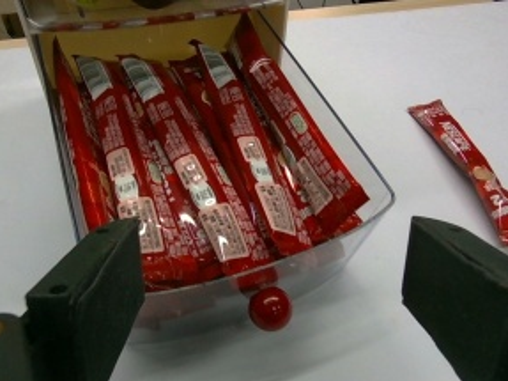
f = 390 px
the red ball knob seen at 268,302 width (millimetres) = 17
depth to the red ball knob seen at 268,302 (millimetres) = 149
